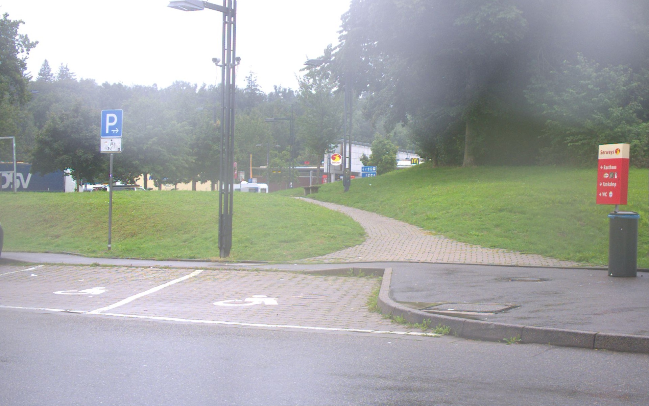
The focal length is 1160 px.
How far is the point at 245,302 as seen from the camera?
15.8 meters

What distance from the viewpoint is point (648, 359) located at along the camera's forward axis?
10.2 metres

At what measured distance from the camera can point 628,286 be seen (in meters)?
16.1

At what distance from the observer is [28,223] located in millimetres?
30572

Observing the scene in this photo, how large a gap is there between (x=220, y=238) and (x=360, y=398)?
1790cm

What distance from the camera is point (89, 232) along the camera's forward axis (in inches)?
1136

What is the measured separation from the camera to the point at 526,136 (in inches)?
1954

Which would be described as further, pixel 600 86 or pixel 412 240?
pixel 600 86

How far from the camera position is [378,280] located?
18.6 meters

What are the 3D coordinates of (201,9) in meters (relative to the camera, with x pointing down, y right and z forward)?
(-3.62, -2.32, 22.29)

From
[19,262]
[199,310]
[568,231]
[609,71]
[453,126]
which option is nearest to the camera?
[199,310]

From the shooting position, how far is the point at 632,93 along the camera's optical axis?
40.0 meters

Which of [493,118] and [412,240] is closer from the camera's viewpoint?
[412,240]

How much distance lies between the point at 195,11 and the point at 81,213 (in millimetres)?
10063

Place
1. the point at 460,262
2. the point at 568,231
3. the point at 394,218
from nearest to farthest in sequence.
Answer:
the point at 460,262
the point at 568,231
the point at 394,218

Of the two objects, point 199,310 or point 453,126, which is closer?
point 199,310

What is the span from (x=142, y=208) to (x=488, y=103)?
1925 centimetres

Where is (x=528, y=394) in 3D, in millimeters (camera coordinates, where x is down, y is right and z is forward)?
(1451, 1538, 8662)

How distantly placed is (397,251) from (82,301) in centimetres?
840

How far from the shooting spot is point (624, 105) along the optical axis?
40.0 metres

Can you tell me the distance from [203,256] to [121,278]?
3.85 meters

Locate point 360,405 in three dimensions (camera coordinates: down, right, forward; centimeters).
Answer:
(144, 26, 812)

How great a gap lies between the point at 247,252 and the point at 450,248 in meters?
4.21
